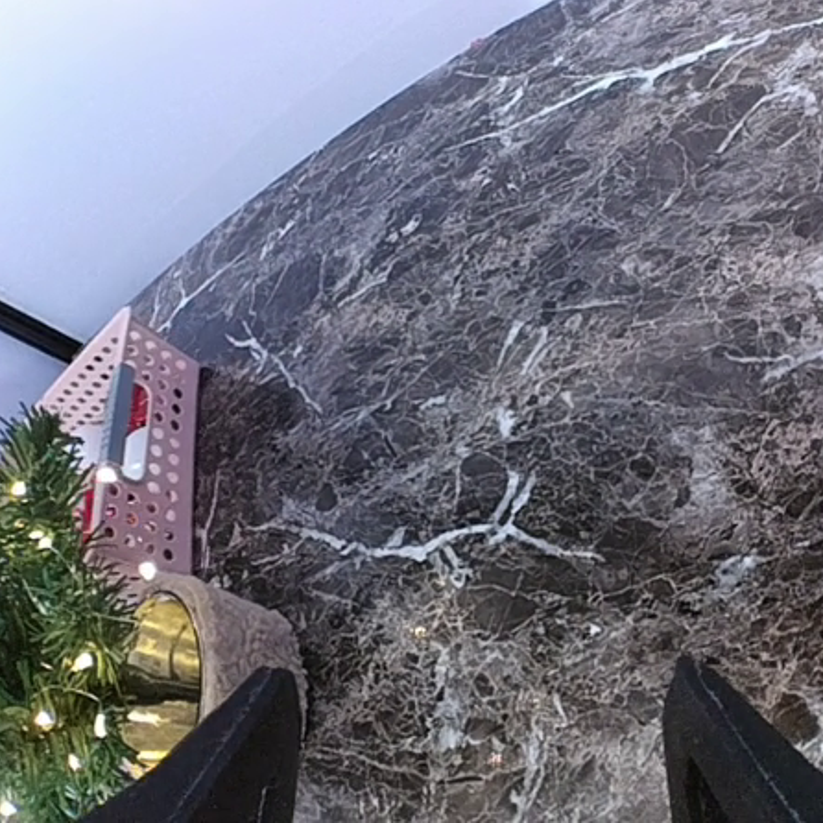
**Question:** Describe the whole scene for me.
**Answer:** A dark round tabletop with a marbled look fills most of the view, with a pale surface beyond its curved edge. On the left are a pink basket with round holes and a grey handle, a rough-sided container with a shiny gold inside, and green needle-like foliage with small glowing lights. Two dark gripper fingers reach in from the bottom.

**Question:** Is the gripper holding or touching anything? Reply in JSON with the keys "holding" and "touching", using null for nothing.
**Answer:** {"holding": null, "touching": null}

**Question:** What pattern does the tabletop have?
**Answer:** Marbled, with pale veins

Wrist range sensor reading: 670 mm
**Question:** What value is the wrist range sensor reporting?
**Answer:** The wrist range sensor is reporting 670 mm.

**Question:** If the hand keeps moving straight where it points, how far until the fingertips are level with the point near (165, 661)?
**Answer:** 0.114 metres

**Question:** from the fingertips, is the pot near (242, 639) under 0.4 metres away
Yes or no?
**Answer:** Yes

